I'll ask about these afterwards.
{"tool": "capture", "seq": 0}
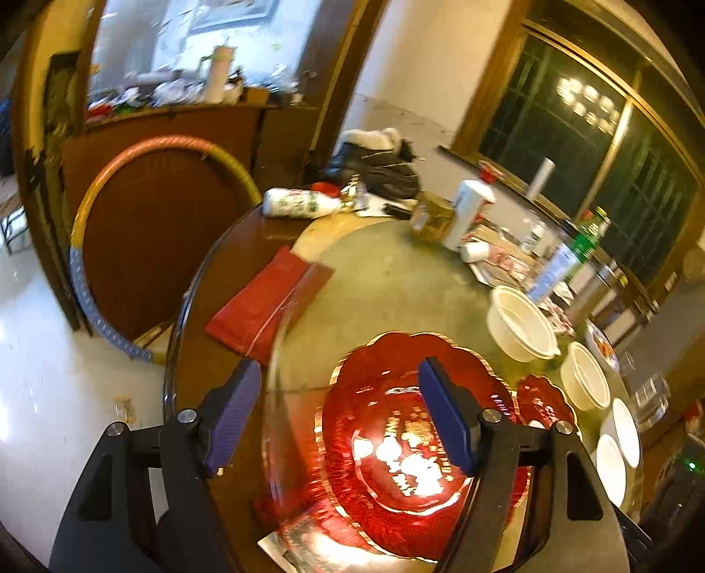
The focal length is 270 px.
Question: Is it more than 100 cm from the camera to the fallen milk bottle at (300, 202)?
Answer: No

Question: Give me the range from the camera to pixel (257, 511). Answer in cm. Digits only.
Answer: 15.7

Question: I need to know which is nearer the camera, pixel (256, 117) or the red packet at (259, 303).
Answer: red packet at (259, 303)

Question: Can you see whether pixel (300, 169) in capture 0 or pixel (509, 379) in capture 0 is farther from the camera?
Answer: pixel (300, 169) in capture 0

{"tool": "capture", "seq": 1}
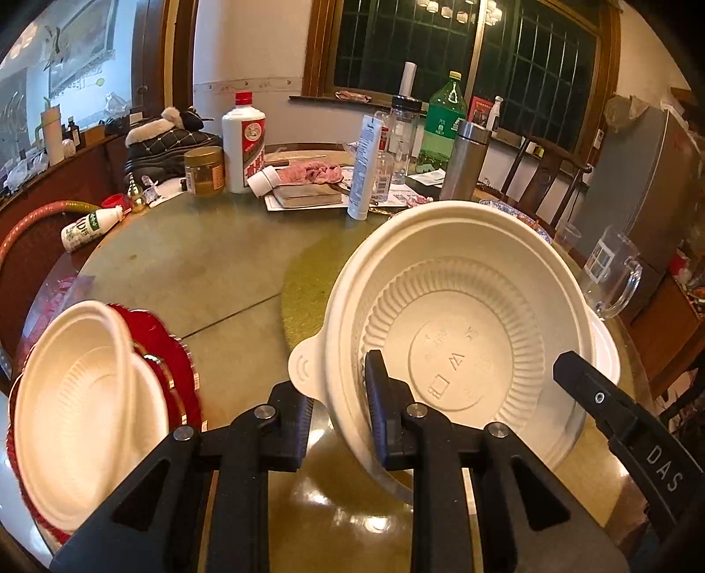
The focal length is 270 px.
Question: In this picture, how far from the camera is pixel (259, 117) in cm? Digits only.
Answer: 37.6

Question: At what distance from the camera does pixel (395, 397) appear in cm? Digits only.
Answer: 8.5

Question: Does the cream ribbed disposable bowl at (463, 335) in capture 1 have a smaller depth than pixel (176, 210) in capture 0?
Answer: Yes

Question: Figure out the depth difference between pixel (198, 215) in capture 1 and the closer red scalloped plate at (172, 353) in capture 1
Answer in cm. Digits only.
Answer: 26.4

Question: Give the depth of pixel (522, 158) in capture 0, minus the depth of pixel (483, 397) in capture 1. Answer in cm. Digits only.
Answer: 120.3

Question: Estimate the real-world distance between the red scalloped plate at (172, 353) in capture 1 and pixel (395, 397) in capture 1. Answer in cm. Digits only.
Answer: 15.3

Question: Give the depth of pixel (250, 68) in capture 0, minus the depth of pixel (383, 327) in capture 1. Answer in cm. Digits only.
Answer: 78.0

